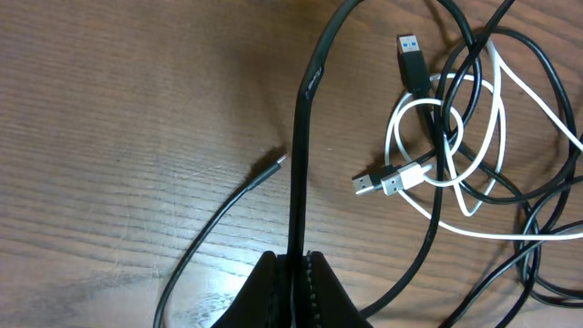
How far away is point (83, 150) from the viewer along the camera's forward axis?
18.2 centimetres

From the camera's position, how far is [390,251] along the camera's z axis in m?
0.222

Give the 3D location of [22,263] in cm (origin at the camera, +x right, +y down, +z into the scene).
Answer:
(-17.0, 6.2, 18.4)

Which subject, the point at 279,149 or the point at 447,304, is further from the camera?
the point at 447,304

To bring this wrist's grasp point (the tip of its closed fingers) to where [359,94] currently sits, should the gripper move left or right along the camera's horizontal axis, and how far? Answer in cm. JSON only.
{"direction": "right", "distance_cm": 4.6}

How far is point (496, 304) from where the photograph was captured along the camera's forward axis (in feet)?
0.793

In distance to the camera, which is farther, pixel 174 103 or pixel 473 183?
pixel 473 183

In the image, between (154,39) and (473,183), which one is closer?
(154,39)

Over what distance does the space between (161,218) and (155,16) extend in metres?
0.127

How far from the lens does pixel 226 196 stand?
0.199m

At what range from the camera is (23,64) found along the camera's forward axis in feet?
0.564

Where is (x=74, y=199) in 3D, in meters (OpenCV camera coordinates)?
(-0.138, 0.022, 0.184)

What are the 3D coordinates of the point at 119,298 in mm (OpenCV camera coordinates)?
(-116, 89, 196)

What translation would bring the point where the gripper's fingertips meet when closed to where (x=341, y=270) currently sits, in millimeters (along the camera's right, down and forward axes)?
(36, 44, 122)

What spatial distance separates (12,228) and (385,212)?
0.244 m

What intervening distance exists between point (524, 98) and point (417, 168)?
4.28 inches

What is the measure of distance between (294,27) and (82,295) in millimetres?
224

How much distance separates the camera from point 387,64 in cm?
20.5

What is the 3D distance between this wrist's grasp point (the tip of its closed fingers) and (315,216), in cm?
11.5

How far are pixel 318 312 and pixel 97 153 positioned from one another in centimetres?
18.0

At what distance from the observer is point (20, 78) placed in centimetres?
17.2

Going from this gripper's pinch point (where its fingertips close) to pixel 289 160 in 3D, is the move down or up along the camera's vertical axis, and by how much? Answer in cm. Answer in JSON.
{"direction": "up", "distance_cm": 3.6}

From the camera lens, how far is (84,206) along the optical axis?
0.186 meters

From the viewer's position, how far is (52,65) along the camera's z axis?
174 millimetres

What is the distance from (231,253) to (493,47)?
23.7 cm
